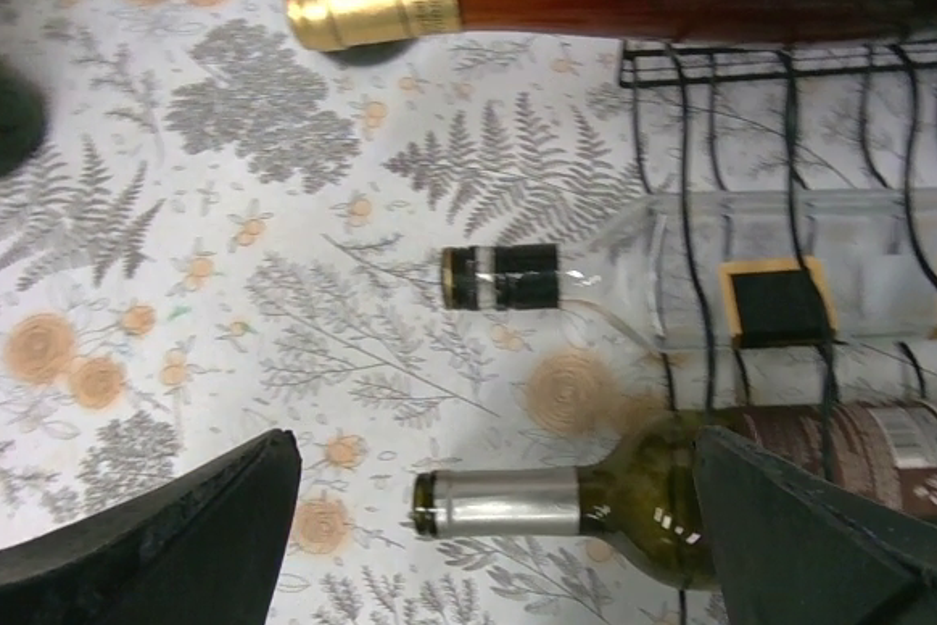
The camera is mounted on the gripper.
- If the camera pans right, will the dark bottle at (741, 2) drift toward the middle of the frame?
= yes
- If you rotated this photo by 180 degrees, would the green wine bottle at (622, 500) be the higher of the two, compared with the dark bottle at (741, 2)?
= yes
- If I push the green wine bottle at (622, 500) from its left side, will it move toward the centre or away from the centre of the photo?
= away from the centre
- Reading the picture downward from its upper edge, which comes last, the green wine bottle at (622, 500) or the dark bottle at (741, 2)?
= the green wine bottle
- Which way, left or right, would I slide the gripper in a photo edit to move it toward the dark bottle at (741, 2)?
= right
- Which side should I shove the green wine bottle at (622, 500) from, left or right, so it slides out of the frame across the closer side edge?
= left
